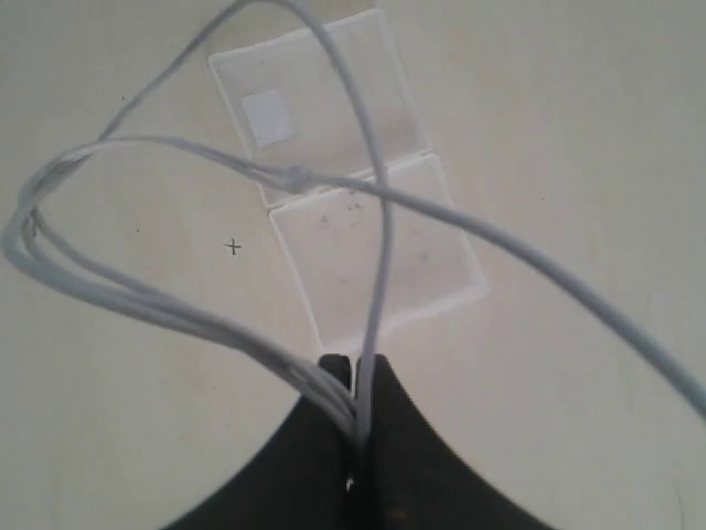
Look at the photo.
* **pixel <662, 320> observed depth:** 375 millimetres
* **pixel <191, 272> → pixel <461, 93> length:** 205 millimetres
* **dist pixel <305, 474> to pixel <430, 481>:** 17 millimetres
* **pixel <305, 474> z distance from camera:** 73 millimetres
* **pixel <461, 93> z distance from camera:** 357 millimetres
